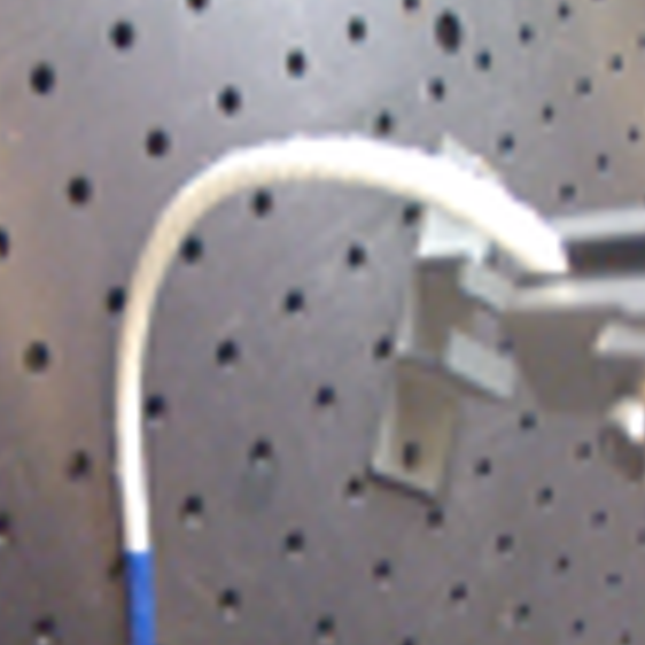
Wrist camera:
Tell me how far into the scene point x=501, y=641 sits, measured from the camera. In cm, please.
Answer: 30.1
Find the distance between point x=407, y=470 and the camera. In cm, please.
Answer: 27.5
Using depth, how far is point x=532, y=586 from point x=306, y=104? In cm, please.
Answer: 16.6
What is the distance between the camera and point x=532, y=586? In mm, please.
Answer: 310
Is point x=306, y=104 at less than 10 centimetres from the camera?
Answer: No
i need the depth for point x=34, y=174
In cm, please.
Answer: 21.0
